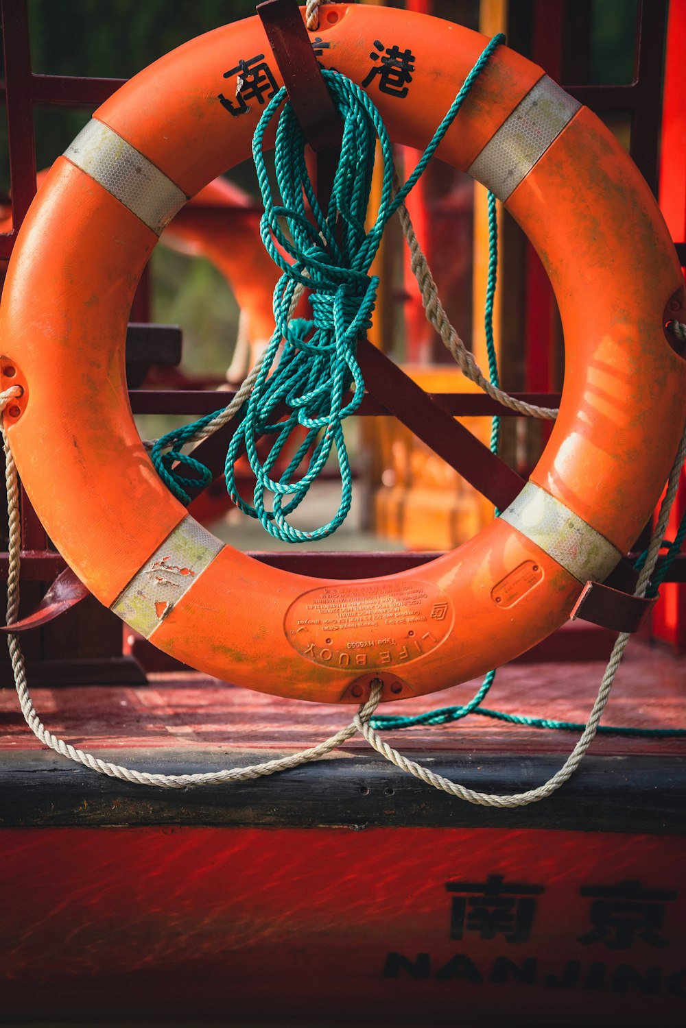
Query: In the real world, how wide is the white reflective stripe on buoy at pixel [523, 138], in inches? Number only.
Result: 2.1
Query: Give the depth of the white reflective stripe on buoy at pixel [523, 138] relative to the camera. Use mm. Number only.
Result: 1555
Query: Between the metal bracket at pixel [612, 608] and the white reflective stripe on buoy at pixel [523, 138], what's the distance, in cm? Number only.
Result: 50.3
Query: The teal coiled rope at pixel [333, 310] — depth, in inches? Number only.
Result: 61.8
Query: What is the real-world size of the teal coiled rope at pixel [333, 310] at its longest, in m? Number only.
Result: 0.462
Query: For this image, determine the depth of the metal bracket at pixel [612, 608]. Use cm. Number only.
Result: 155.7
